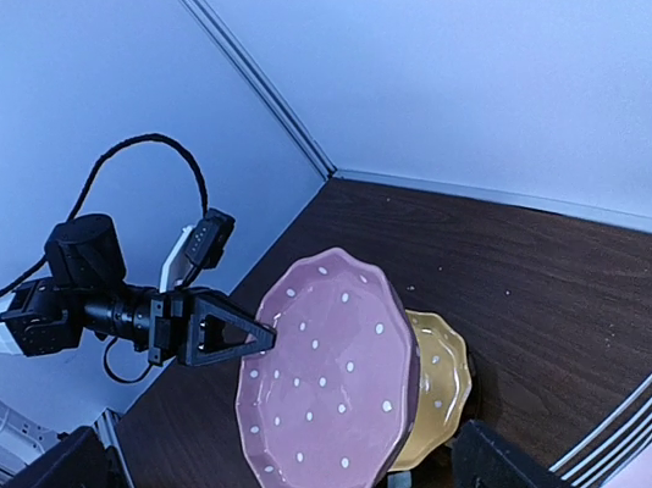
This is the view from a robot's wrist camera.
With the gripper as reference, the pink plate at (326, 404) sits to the right.
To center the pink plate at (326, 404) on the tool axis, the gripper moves 0.036 metres to the right and 0.141 metres down.
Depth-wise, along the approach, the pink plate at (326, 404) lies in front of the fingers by 0.148 metres.
